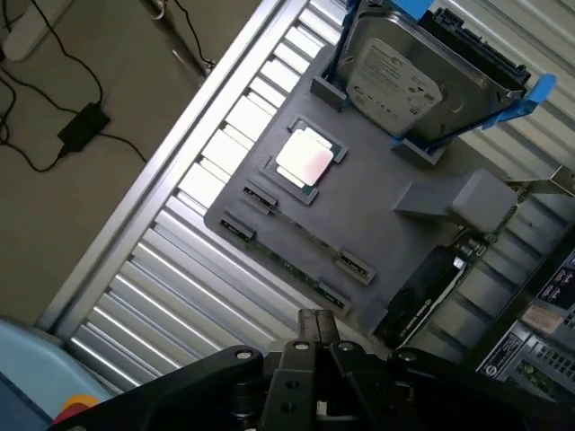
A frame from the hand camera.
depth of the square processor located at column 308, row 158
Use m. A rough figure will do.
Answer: That's 0.32 m.
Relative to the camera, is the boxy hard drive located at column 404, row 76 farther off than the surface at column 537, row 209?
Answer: nope
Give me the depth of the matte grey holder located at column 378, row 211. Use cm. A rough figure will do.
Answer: I'd say 34 cm.
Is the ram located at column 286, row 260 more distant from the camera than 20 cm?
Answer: yep
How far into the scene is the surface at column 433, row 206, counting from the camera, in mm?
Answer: Approximately 244 mm.
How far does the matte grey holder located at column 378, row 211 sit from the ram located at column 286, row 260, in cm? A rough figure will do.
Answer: Best guess: 10 cm.
